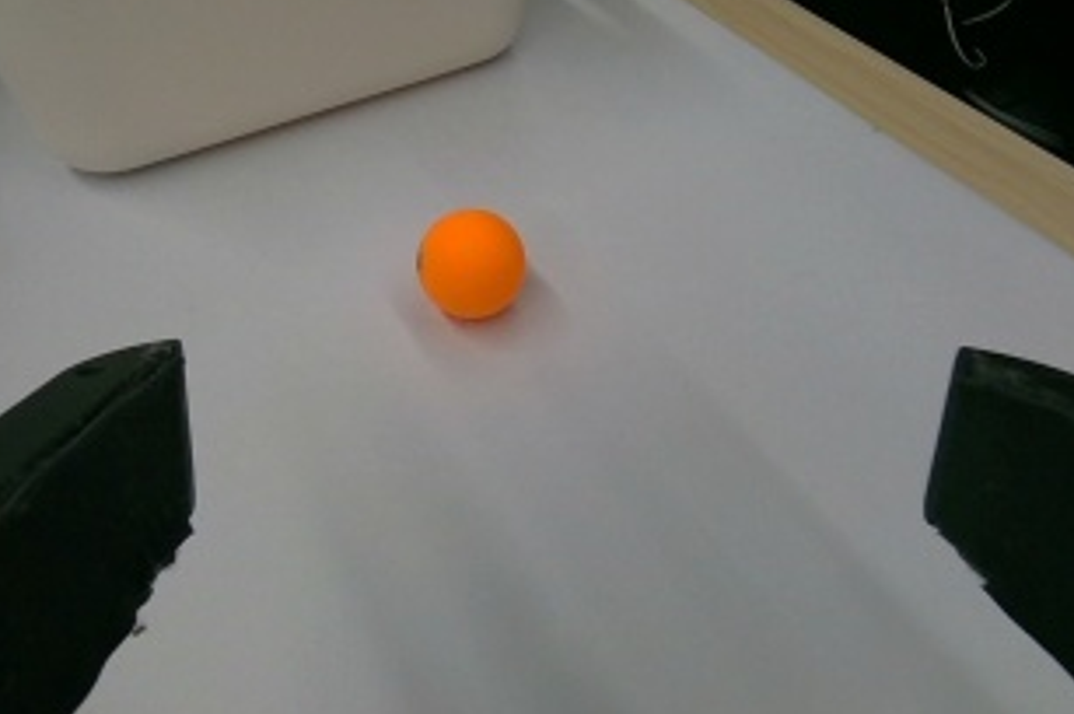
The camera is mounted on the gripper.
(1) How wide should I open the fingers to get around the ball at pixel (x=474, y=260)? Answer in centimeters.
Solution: 3.9 cm
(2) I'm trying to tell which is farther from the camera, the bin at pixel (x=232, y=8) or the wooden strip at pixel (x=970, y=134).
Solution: the wooden strip
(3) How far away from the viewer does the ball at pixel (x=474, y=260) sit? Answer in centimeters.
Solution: 26.6 cm
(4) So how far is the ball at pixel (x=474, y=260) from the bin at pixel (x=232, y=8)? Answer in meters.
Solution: 0.148 m
